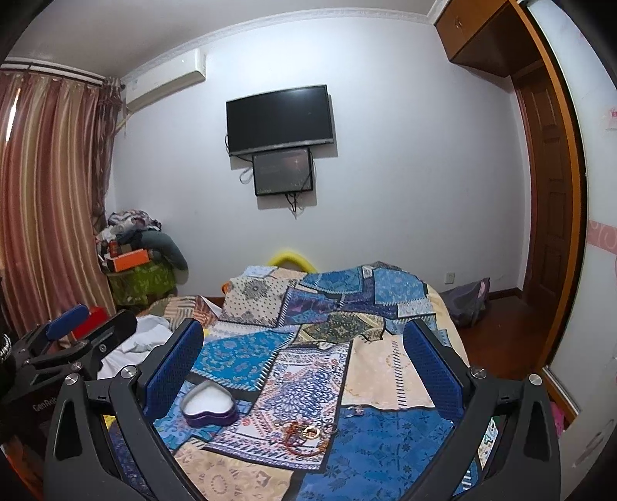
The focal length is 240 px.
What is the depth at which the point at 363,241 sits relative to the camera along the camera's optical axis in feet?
5.331

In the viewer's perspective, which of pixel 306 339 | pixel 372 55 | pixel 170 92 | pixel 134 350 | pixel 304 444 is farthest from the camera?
pixel 170 92

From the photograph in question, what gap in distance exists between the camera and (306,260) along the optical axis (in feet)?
5.615

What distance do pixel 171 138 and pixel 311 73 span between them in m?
1.225

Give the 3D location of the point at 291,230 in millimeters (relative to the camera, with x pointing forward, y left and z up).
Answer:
(1671, 64, 175)

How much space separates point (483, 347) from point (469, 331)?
18.8 cm

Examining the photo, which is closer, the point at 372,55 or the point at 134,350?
the point at 134,350

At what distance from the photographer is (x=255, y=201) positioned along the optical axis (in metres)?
1.650

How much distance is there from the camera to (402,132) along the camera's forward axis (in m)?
1.392

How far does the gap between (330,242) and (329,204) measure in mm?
272

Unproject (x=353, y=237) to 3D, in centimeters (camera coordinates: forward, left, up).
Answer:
(162.8, -36.8, 11.9)

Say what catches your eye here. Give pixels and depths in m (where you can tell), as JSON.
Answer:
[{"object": "heart box", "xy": [209, 405], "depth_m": 0.334}, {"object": "wooden door", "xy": [548, 216]}]

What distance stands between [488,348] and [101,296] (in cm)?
282.3

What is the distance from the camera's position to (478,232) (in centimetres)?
147.8

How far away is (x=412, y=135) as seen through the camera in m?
1.385

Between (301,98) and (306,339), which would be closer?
(306,339)

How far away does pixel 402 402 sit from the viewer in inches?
11.80

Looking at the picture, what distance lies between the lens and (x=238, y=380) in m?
0.433
